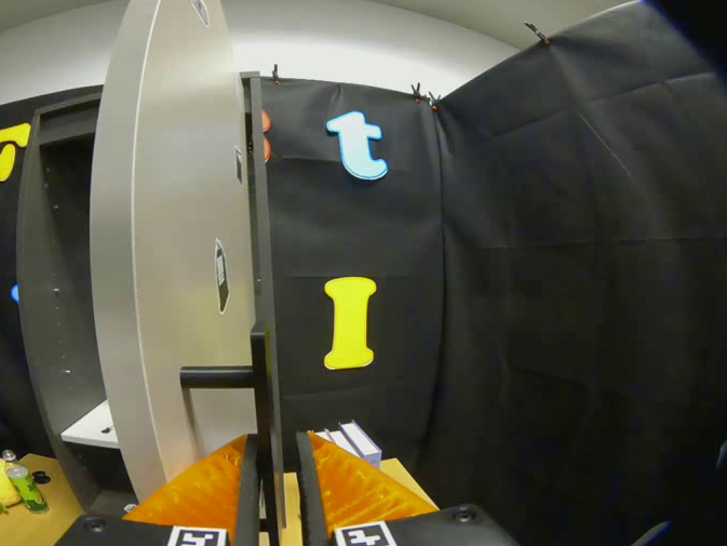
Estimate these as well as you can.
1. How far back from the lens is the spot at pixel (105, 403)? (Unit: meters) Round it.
Roughly 0.48m.
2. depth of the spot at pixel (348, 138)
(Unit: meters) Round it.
1.05m from the camera.
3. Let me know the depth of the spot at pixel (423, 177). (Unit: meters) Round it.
It's 1.14m away.
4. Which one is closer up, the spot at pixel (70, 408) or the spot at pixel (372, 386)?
The spot at pixel (70, 408).
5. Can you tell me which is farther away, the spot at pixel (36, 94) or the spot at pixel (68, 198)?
The spot at pixel (36, 94) is farther.
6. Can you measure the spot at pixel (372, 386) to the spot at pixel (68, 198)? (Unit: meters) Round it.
approx 0.98m
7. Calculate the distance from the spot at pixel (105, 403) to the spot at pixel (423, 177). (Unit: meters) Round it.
roughly 1.14m
